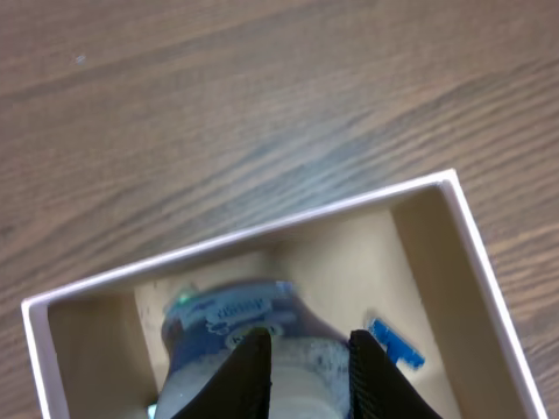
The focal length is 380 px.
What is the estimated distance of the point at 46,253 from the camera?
266mm

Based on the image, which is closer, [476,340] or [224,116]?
[476,340]

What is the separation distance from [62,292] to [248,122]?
0.532ft

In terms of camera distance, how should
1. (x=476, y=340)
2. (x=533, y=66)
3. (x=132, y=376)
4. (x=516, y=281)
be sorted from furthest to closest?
(x=533, y=66) → (x=516, y=281) → (x=132, y=376) → (x=476, y=340)

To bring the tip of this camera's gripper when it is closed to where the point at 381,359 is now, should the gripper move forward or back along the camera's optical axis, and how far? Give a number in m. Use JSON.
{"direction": "back", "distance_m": 0.020}

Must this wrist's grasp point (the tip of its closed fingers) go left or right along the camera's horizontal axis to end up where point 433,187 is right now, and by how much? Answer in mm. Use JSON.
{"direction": "right", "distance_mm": 64}

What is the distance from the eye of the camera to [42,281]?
0.862ft

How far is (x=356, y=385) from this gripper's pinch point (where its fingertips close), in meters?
0.02

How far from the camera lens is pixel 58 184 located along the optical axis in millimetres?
273

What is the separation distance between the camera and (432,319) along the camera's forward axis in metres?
0.25

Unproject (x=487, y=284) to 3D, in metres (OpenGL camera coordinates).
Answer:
(0.088, -0.032, -0.151)

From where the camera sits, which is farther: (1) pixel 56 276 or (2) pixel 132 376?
(1) pixel 56 276

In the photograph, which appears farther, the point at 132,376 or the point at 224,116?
the point at 224,116

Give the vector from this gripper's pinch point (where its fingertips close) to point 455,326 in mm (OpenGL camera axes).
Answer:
(92, -32, -109)

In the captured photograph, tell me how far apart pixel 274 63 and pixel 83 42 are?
141 mm

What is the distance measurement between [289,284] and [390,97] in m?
0.15

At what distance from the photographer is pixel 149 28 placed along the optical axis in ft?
0.95

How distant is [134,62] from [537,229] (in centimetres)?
31.7

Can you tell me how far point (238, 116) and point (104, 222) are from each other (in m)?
0.12

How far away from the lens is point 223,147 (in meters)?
0.27

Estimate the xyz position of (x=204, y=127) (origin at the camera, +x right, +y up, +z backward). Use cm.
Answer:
(-5.3, 5.9, -27.6)

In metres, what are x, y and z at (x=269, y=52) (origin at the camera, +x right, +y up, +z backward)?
(-0.007, 0.117, -0.283)

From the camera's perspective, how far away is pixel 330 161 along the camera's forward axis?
26.9cm

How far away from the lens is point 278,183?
0.27m

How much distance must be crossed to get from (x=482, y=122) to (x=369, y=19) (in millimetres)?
117

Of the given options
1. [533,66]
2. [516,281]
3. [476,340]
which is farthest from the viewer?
[533,66]

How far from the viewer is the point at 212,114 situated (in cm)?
27.7
